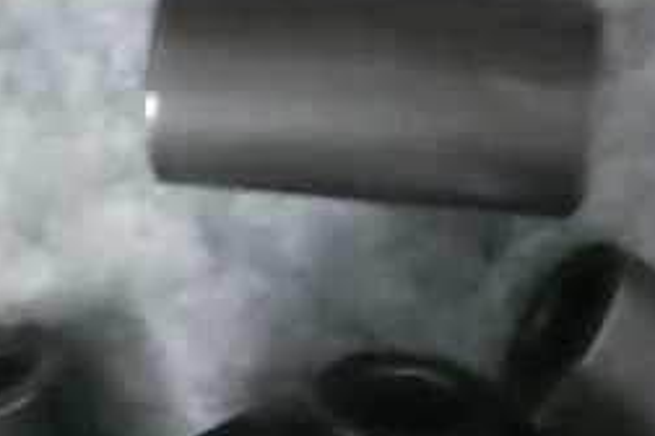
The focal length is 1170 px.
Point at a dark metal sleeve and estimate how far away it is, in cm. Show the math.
Pixel: (328, 86)
Edges: (148, 70), (589, 107)
Size in the image = sqrt((589 - 148)**2 + (107 - 70)**2) = 443 px
Physical size ~ 3.3 cm
Depth = focal length * physical size / size in the image = 1170 * 3.3 / 443 = 8.7 cm
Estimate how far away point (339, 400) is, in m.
0.108
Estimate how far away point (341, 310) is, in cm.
11.5
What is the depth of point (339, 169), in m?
0.092
